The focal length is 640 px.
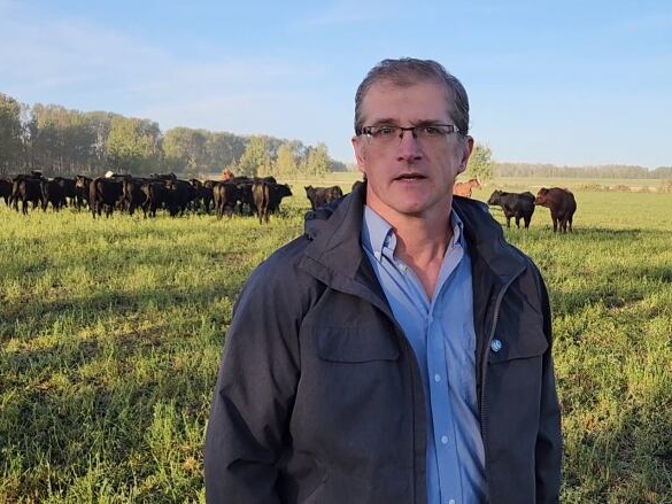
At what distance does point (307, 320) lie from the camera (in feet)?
5.93

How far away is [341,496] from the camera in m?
1.81

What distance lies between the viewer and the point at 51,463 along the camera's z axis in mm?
4286

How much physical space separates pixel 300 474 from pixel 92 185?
74.5 ft

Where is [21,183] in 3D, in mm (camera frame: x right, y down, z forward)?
(-11530, -2527, 23658)

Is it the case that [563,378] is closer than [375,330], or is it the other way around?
[375,330]

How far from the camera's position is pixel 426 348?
192cm

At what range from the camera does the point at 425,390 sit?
74.6 inches

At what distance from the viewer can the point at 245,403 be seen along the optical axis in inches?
72.2

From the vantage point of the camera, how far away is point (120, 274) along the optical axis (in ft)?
34.7

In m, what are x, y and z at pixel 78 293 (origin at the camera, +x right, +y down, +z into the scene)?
(-3.67, 0.59, 9.20)

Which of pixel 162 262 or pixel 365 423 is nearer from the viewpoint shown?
pixel 365 423

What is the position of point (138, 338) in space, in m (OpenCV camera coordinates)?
(-2.22, 0.97, 7.22)

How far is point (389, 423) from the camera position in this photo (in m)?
1.80

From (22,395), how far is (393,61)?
15.5 feet

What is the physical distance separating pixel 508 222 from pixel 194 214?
11.6 m

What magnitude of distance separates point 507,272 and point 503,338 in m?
0.22

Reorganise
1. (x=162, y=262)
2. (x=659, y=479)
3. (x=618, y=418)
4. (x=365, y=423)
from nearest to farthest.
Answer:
1. (x=365, y=423)
2. (x=659, y=479)
3. (x=618, y=418)
4. (x=162, y=262)

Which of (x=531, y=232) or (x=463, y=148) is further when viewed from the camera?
(x=531, y=232)

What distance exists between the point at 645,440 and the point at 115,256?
1025 centimetres

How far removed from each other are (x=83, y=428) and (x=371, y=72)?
389 centimetres

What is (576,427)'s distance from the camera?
4963 mm

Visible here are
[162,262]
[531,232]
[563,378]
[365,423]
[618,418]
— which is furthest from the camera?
[531,232]
